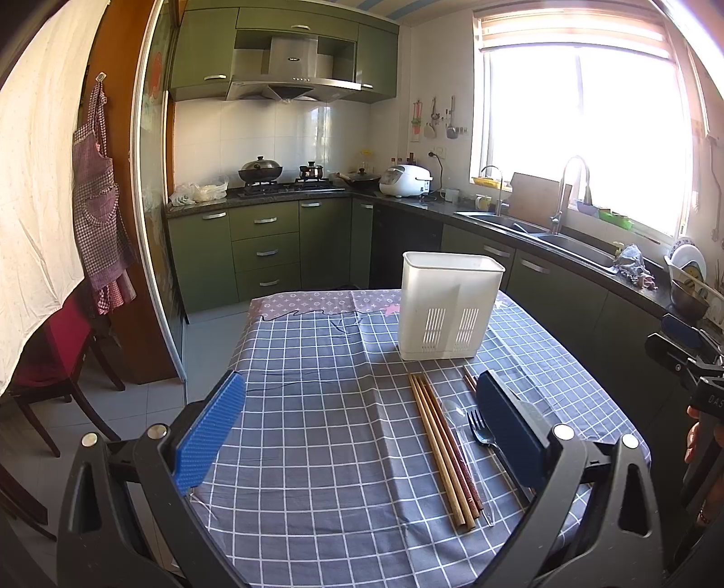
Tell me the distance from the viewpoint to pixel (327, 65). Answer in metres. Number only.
1.76
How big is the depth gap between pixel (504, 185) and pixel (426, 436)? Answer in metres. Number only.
1.12
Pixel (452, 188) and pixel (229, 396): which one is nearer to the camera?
pixel (229, 396)
